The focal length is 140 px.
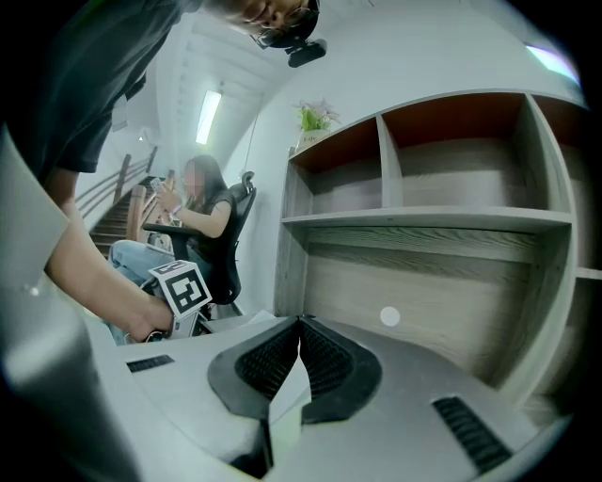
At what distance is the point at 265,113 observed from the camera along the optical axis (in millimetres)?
978

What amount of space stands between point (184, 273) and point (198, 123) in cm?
297.7

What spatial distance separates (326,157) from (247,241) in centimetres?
85.6

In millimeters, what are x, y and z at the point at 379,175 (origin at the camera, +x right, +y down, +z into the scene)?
(209, -173, 330)

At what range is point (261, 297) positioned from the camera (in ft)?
2.777

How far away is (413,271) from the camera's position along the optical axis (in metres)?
0.273

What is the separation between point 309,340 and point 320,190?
18.76 inches

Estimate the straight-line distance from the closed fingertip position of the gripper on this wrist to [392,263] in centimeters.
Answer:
30.9

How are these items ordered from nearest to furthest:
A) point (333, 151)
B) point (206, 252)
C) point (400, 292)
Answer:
1. point (400, 292)
2. point (333, 151)
3. point (206, 252)

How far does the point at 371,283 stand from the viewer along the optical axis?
0.350 meters

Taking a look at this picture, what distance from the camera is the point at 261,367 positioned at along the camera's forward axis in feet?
0.206

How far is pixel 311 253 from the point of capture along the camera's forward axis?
1.675 ft

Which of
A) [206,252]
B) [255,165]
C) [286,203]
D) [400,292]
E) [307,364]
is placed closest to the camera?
[307,364]

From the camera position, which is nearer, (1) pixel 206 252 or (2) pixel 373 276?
(2) pixel 373 276

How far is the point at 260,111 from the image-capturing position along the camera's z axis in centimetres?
109.7

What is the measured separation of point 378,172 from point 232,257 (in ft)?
2.685

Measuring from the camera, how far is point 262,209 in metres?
0.874

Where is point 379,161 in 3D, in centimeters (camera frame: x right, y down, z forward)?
(21.5, -21.6, 32.9)

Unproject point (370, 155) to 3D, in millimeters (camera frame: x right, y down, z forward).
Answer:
(197, -241, 345)

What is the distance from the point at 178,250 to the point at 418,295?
0.820 m

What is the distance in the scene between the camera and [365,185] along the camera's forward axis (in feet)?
1.186

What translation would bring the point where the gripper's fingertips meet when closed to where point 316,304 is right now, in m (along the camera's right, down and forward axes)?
(0.062, 0.173, 0.367)

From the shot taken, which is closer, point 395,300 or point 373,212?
point 373,212

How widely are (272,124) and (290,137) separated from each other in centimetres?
37.8

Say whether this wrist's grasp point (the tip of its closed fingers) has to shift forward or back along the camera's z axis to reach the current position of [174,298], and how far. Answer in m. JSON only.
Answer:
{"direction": "forward", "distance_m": 0.040}

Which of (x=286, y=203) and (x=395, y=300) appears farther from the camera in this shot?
(x=286, y=203)

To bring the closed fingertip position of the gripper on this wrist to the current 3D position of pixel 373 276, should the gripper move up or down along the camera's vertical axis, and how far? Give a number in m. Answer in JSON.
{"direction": "down", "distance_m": 0.042}
